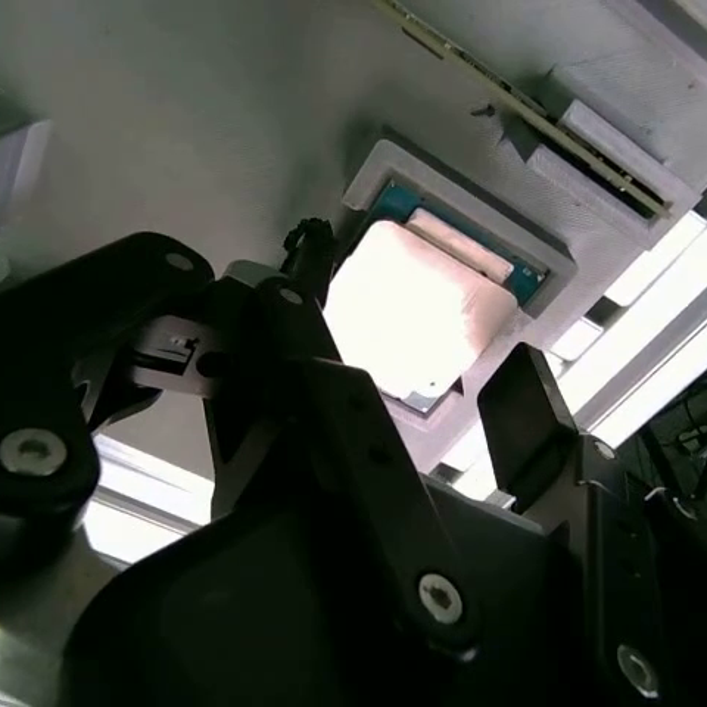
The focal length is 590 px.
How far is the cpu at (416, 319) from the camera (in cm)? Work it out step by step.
Actual size ≈ 4.3 cm
Opposite edges: (343, 264), (473, 362)
Size in the image = √((473 − 343)² + (362 − 264)²) = 163 px
Distance = focal length × actual size / size in the image = 590 × 4.3 / 163 = 15.6 cm
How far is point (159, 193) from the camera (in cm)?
14.7
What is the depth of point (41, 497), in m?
0.061
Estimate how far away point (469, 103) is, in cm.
13.4
